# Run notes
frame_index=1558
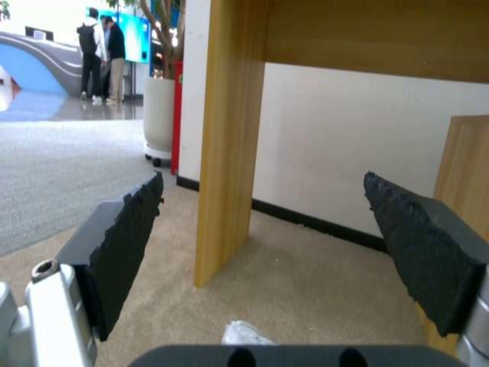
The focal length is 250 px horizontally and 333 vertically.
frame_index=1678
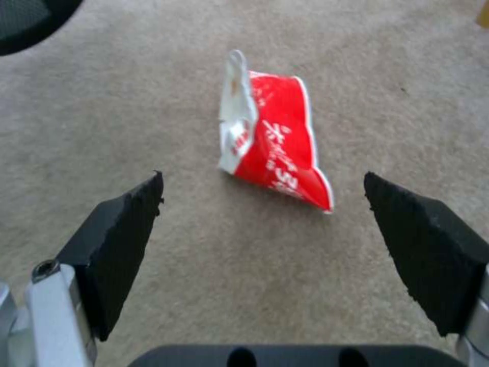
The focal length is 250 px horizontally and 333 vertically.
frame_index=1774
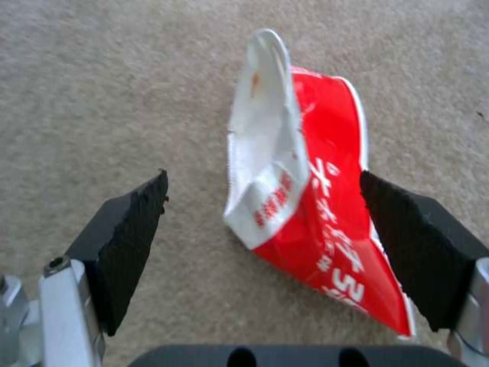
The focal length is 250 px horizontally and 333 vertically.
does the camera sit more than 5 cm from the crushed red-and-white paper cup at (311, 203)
Yes.
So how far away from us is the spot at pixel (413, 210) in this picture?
9.1 cm.
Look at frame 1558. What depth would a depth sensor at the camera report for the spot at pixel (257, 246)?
97.6 cm.
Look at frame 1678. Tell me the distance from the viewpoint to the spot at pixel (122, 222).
8.9 cm.
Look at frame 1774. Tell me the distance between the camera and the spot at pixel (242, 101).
18.2 cm.
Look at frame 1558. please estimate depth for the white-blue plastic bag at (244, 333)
51.8 cm.
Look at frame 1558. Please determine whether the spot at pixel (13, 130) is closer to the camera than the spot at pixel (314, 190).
No.
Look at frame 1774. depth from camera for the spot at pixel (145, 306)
14.3 cm.
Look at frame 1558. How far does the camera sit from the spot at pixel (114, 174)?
148.6 cm.
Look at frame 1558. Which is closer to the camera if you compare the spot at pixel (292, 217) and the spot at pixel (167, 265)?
The spot at pixel (167, 265).
